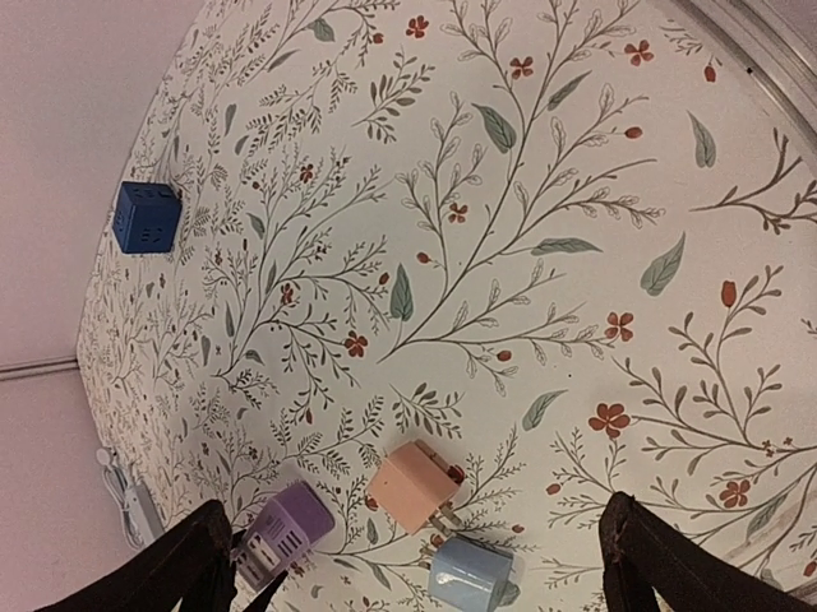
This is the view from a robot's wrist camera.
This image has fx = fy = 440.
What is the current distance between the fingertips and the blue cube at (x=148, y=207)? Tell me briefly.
Estimated at 420 millimetres.
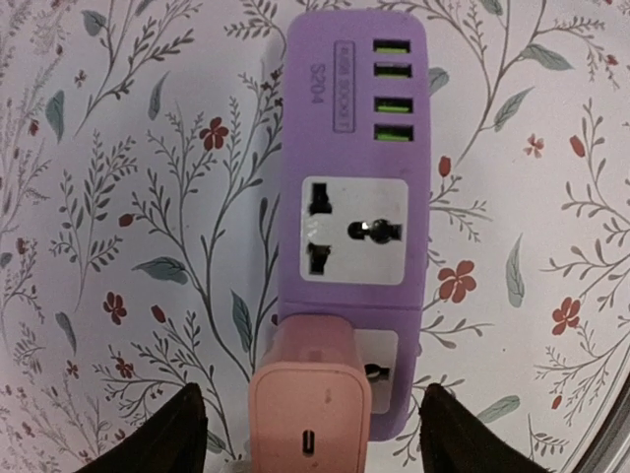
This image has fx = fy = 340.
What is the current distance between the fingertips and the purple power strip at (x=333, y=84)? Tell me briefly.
Estimated at 102 millimetres.
